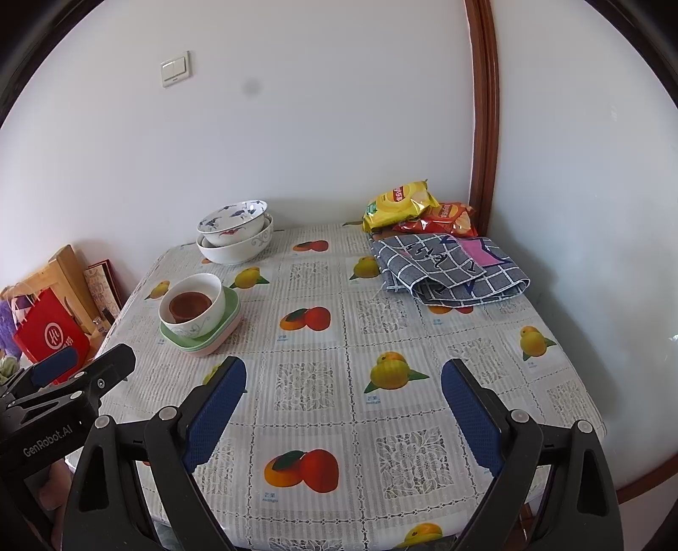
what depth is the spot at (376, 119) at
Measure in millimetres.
Roughly 567 mm
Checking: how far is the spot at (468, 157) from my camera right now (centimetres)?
Roughly 63.7 cm
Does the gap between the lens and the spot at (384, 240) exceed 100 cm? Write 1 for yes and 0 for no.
0
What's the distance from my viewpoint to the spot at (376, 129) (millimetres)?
Roughly 584 mm
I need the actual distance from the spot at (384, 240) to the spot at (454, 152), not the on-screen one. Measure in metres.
Roughly 0.394 m
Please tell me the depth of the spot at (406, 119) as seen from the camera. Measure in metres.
Roughly 0.570 m
